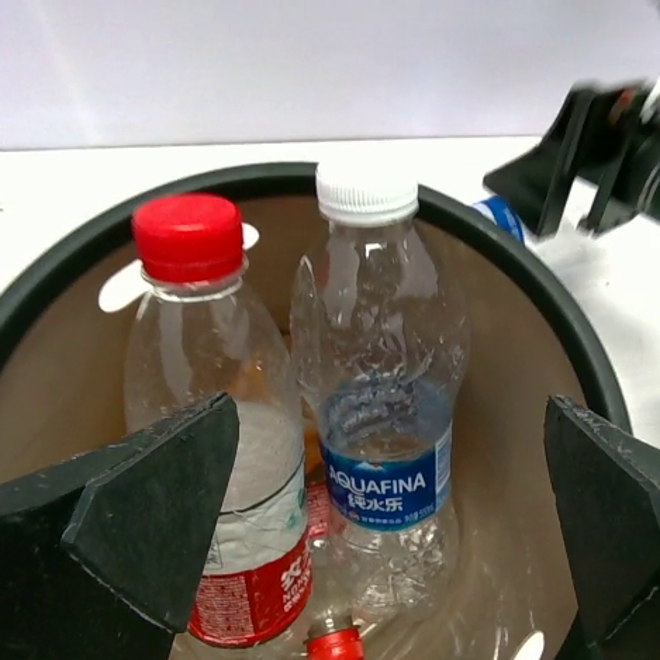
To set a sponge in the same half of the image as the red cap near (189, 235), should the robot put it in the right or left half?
left

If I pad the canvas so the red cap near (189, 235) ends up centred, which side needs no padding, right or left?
right

